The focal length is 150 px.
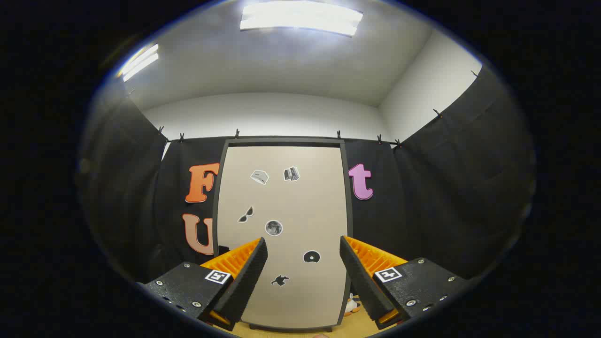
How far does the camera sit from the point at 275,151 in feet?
1.480

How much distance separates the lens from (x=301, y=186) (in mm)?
413

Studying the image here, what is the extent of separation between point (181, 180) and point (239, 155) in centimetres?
83.1

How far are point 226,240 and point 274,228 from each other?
14.5cm

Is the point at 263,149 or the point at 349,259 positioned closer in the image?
the point at 349,259

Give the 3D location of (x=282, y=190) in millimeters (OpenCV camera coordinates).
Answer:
(-60, 48, 407)

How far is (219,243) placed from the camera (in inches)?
13.31

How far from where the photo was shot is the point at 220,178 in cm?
41.1

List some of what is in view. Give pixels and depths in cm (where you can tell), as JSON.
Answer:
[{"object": "tall shoe cabinet", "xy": [286, 211], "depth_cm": 38.6}, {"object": "tan floor", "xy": [299, 337]}]

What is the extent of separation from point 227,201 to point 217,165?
2.382 feet

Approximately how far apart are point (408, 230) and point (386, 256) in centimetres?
108.0

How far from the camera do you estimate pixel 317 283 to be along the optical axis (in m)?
0.309

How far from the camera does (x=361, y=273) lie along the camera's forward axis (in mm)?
77

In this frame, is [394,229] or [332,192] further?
[394,229]

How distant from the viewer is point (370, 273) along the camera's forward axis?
0.074 m

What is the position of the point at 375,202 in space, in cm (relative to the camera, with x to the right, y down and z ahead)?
(48.1, 20.9, 94.9)

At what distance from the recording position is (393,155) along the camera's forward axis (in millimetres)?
1070

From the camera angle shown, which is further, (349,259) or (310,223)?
(310,223)
